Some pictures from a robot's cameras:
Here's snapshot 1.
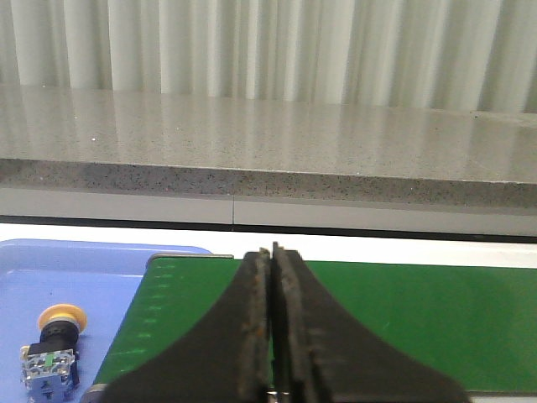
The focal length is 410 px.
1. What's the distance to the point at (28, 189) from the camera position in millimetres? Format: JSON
{"value_mm": 575}
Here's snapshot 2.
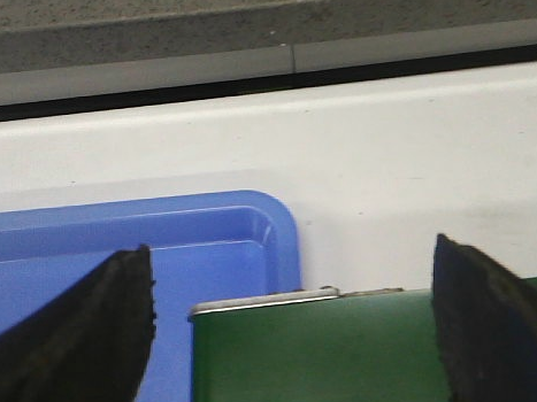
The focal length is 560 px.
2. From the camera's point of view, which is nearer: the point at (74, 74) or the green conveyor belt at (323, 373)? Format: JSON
{"value": "green conveyor belt at (323, 373)"}
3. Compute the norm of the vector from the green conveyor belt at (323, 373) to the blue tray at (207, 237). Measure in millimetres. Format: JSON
{"value_mm": 138}
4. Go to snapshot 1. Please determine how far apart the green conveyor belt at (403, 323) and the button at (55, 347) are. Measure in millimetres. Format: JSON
{"value_mm": 270}
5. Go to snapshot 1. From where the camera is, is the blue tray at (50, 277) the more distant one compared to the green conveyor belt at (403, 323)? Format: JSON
{"value": true}
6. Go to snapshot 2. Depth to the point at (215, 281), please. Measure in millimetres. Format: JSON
{"value_mm": 373}
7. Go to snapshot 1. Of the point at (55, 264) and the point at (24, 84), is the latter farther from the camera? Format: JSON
{"value": true}
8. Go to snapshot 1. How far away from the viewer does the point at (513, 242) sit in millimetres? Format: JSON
{"value_mm": 621}
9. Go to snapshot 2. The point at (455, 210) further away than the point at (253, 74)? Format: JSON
{"value": false}
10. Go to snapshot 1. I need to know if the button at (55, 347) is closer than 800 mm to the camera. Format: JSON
{"value": true}
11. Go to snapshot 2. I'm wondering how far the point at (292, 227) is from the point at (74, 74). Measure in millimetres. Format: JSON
{"value_mm": 206}
